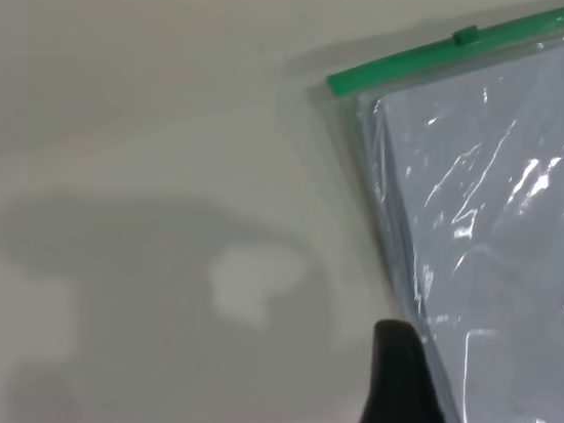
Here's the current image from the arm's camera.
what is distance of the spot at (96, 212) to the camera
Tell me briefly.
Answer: Approximately 27.2 centimetres.
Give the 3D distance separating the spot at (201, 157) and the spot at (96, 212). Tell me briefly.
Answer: Roughly 5.1 centimetres.
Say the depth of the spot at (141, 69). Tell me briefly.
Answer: About 28.4 centimetres.
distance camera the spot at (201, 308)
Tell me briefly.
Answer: 27.6 centimetres, roughly.
